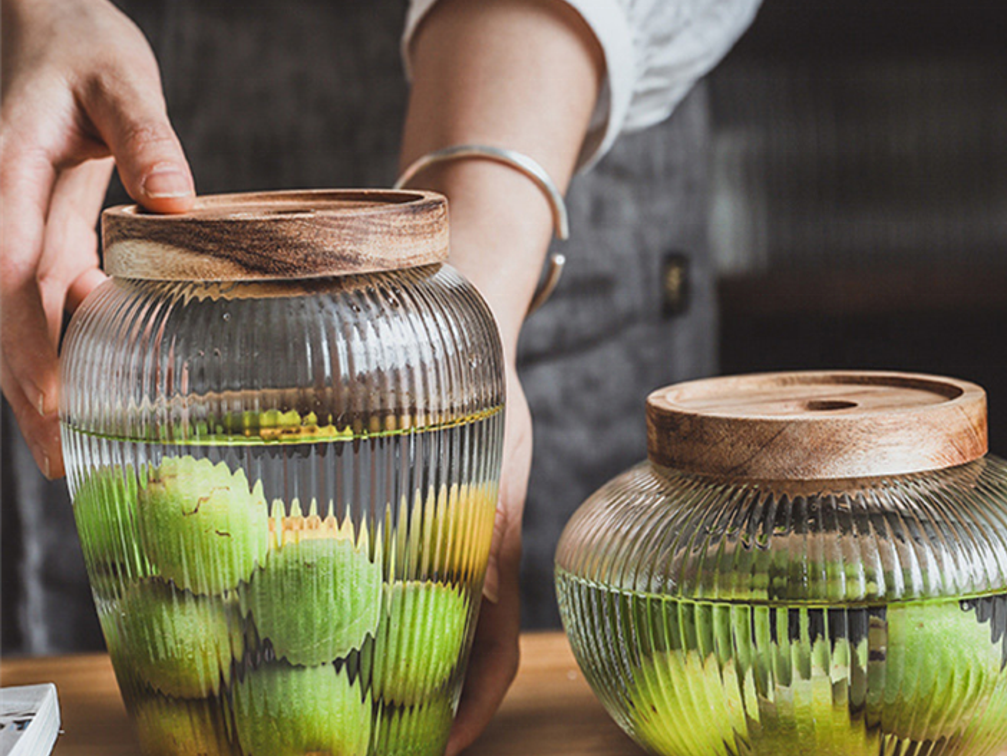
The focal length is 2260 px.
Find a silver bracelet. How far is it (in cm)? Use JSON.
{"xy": [530, 174], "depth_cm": 80.0}
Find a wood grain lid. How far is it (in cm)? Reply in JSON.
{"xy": [279, 237], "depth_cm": 61.7}
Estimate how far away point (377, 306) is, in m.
0.631
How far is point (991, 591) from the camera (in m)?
0.646
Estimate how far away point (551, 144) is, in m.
0.830
